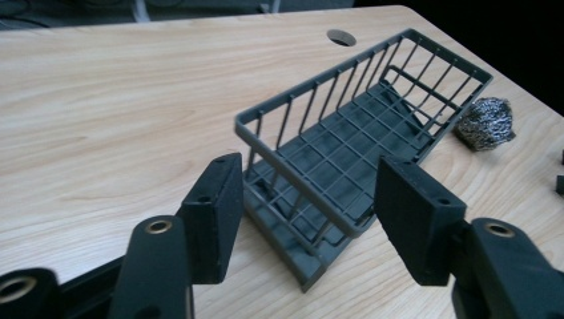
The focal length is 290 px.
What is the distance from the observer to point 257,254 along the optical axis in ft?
0.731

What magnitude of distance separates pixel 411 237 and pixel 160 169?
0.729 ft

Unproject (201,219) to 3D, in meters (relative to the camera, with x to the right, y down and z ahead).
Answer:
(-0.020, 0.015, 0.072)

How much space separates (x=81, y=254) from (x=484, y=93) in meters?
0.545

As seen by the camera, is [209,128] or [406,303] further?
[209,128]

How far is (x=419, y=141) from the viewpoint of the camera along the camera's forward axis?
12.23 inches

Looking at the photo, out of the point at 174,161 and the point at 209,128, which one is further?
the point at 209,128

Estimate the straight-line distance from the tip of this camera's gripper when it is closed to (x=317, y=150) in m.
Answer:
0.158

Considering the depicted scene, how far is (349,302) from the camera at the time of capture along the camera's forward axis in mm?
214

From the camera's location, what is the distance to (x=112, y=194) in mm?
227

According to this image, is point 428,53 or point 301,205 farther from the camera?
point 428,53

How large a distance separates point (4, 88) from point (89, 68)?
7.2 centimetres

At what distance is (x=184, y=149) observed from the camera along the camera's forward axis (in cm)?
26.8

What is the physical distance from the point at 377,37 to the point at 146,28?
0.355m

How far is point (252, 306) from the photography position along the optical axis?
0.658ft

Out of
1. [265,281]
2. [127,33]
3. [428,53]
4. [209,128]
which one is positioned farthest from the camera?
[428,53]

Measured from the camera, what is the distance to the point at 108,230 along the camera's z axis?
21.0 centimetres

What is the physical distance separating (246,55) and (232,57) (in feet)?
0.068

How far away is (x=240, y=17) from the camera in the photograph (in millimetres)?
430

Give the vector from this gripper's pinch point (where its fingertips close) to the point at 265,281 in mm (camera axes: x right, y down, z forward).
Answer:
(-22, 82, 99)

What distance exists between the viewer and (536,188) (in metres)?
0.337

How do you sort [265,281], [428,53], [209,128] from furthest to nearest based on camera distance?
1. [428,53]
2. [209,128]
3. [265,281]

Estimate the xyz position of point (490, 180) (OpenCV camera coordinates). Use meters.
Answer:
(0.238, 0.023, 0.328)

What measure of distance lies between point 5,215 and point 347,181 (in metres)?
0.258

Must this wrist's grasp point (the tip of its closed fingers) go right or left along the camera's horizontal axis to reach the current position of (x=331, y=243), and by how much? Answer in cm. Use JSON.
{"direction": "right", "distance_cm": 2.8}

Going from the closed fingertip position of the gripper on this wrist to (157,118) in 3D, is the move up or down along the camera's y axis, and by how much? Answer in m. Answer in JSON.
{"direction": "up", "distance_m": 0.048}

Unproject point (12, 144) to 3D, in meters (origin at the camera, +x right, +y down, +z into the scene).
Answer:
(-0.222, -0.013, 0.236)
